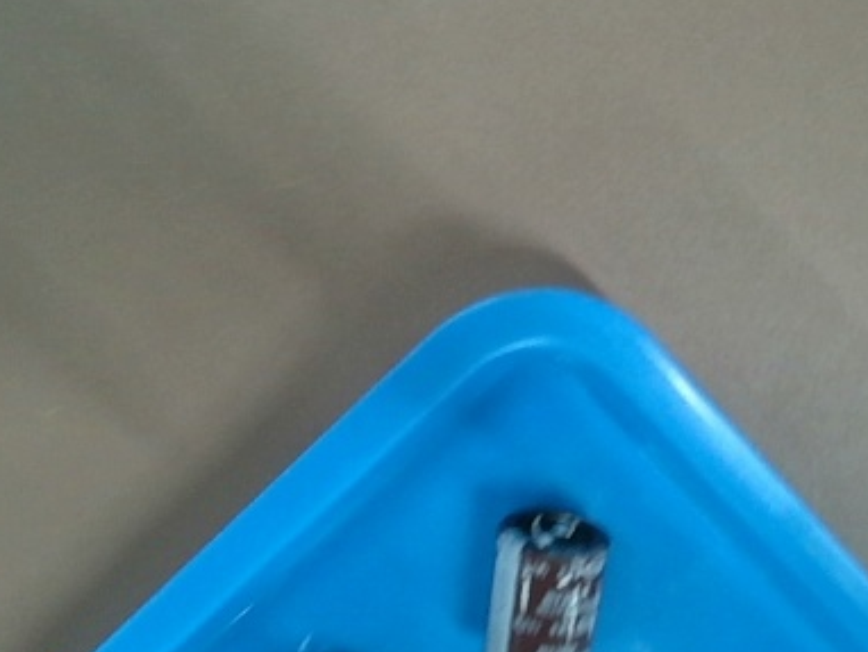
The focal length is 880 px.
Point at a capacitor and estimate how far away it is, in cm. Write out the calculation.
Pixel: (551, 548)
Endpoints: (491, 601), (596, 616)
Span in the image = √((596 - 491)² + (616 - 601)²) = 106 px
True span ≈ 2.8 cm
Depth = focal length × true span / span in the image = 880 × 2.8 / 106 = 23.2 cm
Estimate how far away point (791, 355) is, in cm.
24.1
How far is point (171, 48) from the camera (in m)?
0.22
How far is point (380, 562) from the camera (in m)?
0.26
